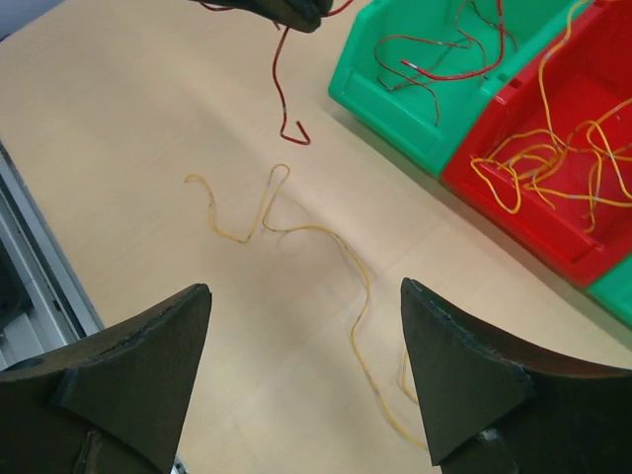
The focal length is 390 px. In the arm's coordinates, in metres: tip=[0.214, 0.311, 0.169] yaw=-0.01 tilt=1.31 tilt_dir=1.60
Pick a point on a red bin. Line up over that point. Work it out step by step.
Red bin: pixel (592, 268)
Where the gripper would land: (337, 350)
Offset right in the picture ≈ 0.164 m
Offset up in the picture ≈ 0.039 m
Picture right, in the arm's axes = (cos(yaw), sin(yaw)) = (cos(-0.01), sin(-0.01)) = (1.000, -0.010)
Picture up, in the arm's axes = (-sin(yaw), cos(yaw)) = (0.010, 1.000)
Move = offset right * picture right + offset up * picture up = 0.164 * (1.000, -0.010) + 0.039 * (0.010, 1.000) = (0.164, 0.037) m
Goal = tip + move = (0.214, 0.311) + (0.164, 0.037) = (0.378, 0.348) m
Length of the move = sqrt(0.164^2 + 0.037^2) = 0.168 m
Lined up already (within 0.02 m)? 0.168 >= 0.02, so no
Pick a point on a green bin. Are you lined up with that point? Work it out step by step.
Green bin: pixel (395, 110)
Where the gripper would land: (337, 350)
Offset right in the picture ≈ 0.053 m
Offset up in the picture ≈ 0.169 m
Picture right, in the arm's axes = (cos(yaw), sin(yaw)) = (cos(-0.01), sin(-0.01)) = (1.000, -0.010)
Picture up, in the arm's axes = (-sin(yaw), cos(yaw)) = (0.010, 1.000)
Move = offset right * picture right + offset up * picture up = 0.053 * (1.000, -0.010) + 0.169 * (0.010, 1.000) = (0.055, 0.168) m
Goal = tip + move = (0.214, 0.311) + (0.055, 0.168) = (0.269, 0.479) m
Length of the move = sqrt(0.055^2 + 0.168^2) = 0.177 m
Lined up (within 0.02 m)? 0.177 >= 0.02, so no
